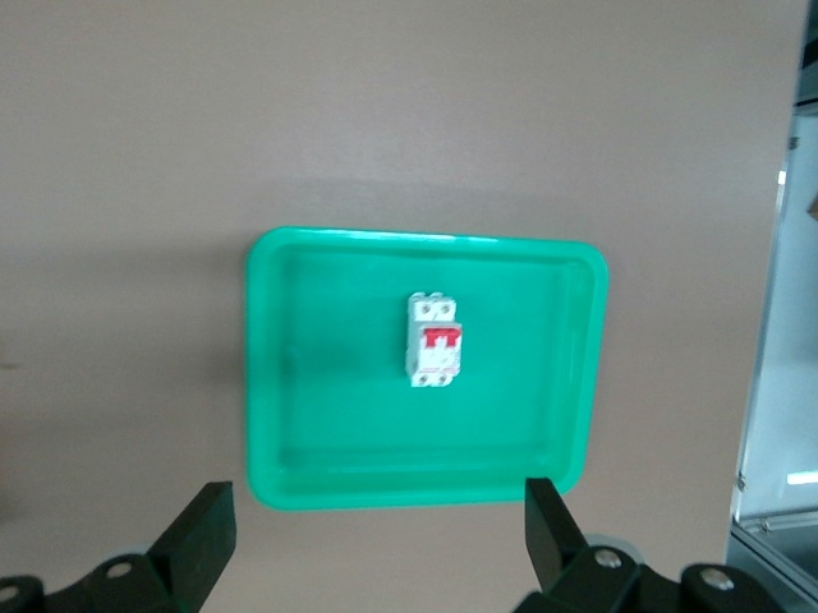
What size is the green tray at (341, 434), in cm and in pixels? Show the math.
Physical size ≈ 32.7 cm
Edges: (247, 368), (596, 368)
Size in the image = 596 - 247 = 349 px
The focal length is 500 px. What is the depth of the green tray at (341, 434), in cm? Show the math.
Distance = focal length * physical size / size in the image = 500 * 32.7 / 349 = 46.8 cm
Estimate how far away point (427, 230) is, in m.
0.458
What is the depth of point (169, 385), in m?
0.445
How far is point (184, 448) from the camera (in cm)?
45.8
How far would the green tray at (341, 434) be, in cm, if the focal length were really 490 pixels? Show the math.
Distance = focal length * physical size / size in the image = 490 * 32.7 / 349 = 45.9 cm
